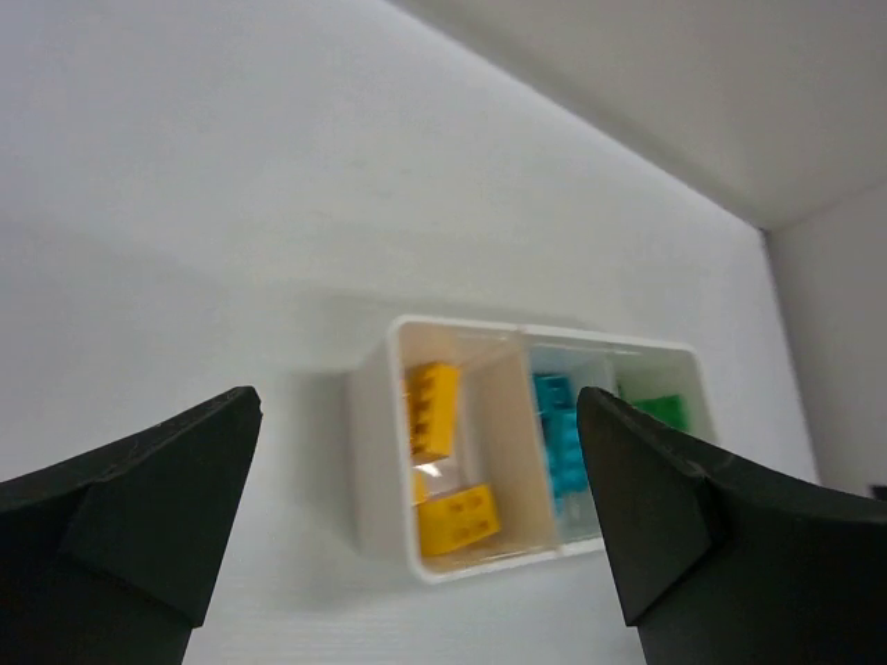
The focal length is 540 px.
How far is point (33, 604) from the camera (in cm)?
6.7
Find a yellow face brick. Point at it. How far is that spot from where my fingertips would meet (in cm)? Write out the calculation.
Where the fingertips would meet: at (425, 399), depth ≈ 14.9 cm
Yellow face brick: at (458, 520), depth ≈ 34.1 cm
Forward = object depth − fingertip depth = 34.1 − 14.9 = 19.2 cm
Right of the fingertips ≈ 1.3 cm
Down from the fingertips ≈ 9.7 cm
Total distance = √(forward² + right² + down²) = √(19.2² + 1.3² + 9.7²) = 21.6 cm
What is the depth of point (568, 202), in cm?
57.0
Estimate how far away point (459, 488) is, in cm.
38.7
